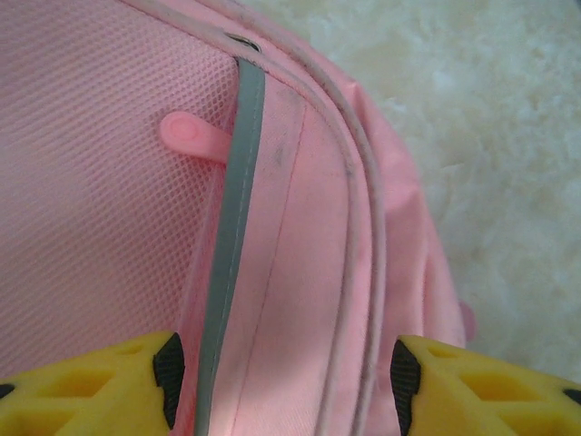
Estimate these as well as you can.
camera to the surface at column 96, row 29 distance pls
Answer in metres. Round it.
0.11 m or so.
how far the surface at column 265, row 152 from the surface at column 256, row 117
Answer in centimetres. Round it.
It's about 1 cm.
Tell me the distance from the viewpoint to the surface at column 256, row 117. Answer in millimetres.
The surface at column 256, row 117 sits about 117 mm away.
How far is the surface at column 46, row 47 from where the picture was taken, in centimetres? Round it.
It's 10 cm away.
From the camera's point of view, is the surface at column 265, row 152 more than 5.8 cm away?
yes
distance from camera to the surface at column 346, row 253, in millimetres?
About 131 mm.
